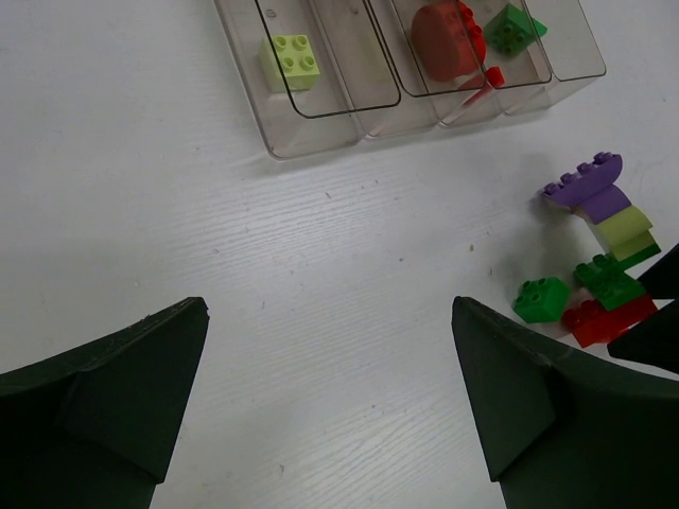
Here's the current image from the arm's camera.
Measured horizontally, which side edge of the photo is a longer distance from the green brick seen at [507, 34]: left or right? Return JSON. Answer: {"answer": "left"}
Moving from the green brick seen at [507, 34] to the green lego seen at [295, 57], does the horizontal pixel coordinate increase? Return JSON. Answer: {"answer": "no"}
